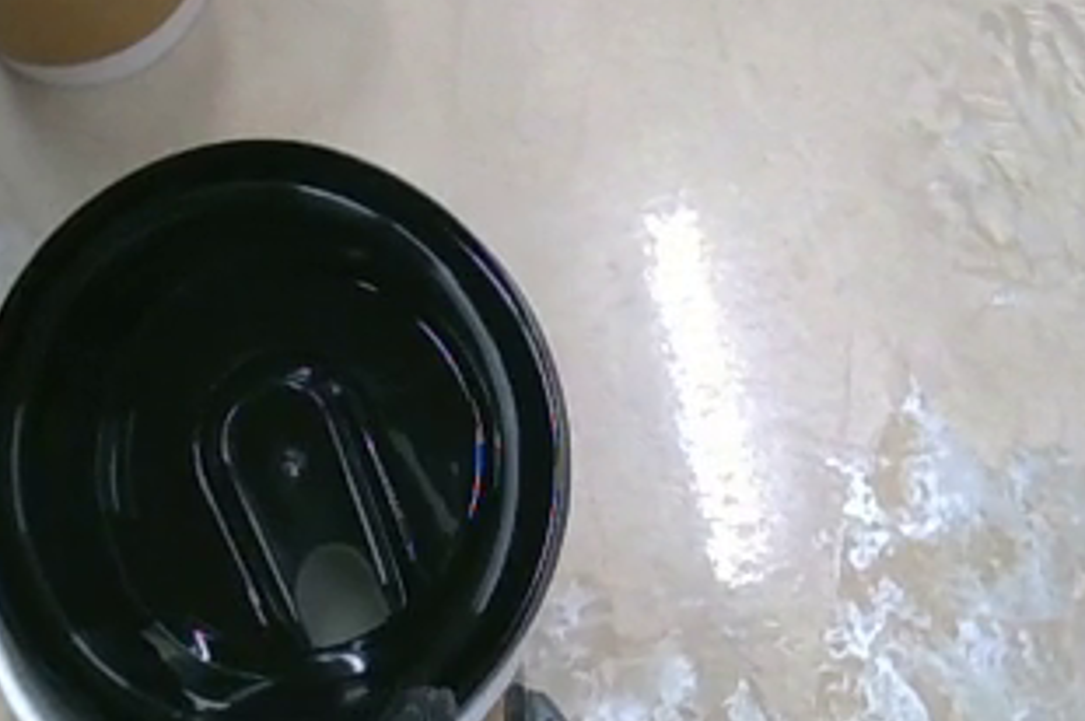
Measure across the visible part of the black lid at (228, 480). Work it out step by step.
Actual size ≈ 8.5 cm
Edge pixels: (2, 617), (523, 302)
Apparent size = √((523 - 2)² + (617 - 302)²) = 609 px
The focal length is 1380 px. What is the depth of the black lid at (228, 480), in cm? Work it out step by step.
Distance = focal length · actual size / apparent size = 1380 · 8.5 / 609 = 19.3 cm
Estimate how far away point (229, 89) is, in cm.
33.2
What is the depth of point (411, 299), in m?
0.191
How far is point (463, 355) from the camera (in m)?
0.187
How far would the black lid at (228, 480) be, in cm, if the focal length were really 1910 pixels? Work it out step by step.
Distance = focal length · actual size / apparent size = 1910 · 8.5 / 609 = 26.7 cm
